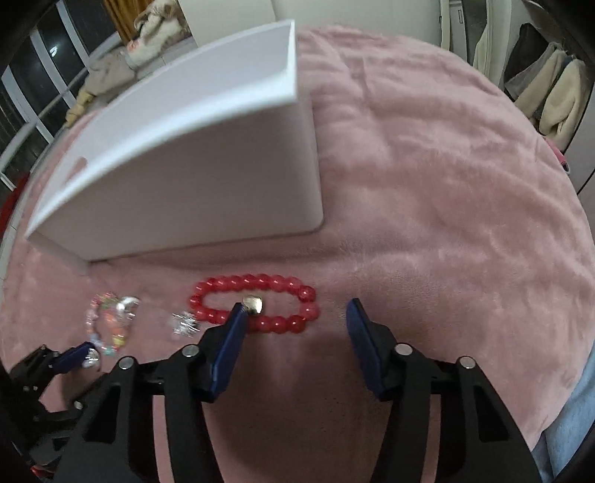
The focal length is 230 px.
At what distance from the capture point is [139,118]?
0.189m

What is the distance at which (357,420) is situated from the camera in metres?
0.083

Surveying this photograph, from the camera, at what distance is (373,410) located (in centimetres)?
8.3

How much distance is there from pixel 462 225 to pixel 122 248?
25.3cm

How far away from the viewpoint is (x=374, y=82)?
0.647 ft

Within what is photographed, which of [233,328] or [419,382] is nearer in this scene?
[419,382]

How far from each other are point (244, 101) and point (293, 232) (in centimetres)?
9.2

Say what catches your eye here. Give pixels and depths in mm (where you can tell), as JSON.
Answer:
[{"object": "pink plush blanket", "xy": [446, 223], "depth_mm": 117}, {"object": "red bead bracelet", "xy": [256, 305]}, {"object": "white box", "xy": [208, 178], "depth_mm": 89}]

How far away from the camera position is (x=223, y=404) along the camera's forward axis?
100 millimetres

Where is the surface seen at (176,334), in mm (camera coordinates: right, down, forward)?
(-81, 58, 130)

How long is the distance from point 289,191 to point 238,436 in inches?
5.15

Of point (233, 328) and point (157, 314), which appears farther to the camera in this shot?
point (157, 314)

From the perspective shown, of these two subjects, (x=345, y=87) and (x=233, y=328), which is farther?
(x=345, y=87)

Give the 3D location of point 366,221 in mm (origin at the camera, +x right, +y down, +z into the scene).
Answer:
(42, -15, 134)

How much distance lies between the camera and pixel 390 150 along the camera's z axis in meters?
0.150

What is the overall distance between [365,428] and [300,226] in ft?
0.379

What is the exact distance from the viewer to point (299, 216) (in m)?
0.122

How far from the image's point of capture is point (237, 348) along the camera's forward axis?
0.095 metres
